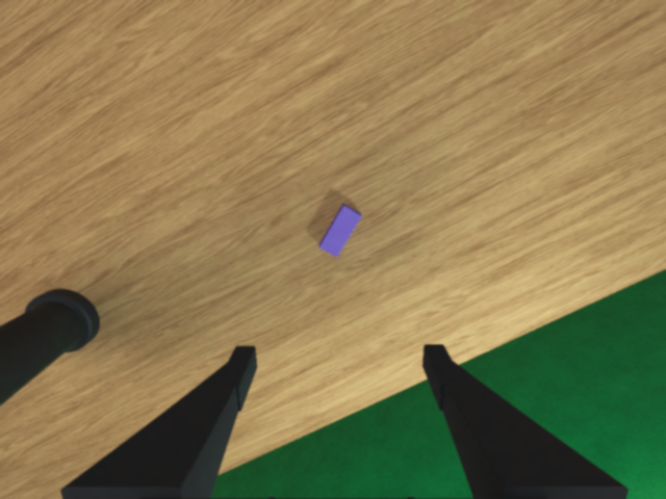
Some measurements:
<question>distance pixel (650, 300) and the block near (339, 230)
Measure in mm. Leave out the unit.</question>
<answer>748</answer>
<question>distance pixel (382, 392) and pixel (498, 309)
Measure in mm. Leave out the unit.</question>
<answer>213</answer>
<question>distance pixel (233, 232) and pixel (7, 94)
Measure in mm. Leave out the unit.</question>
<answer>301</answer>
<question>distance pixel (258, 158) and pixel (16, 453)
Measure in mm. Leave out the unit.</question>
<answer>616</answer>
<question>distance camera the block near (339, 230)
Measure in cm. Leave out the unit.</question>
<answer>44</answer>
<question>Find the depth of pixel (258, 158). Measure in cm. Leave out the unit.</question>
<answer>43</answer>
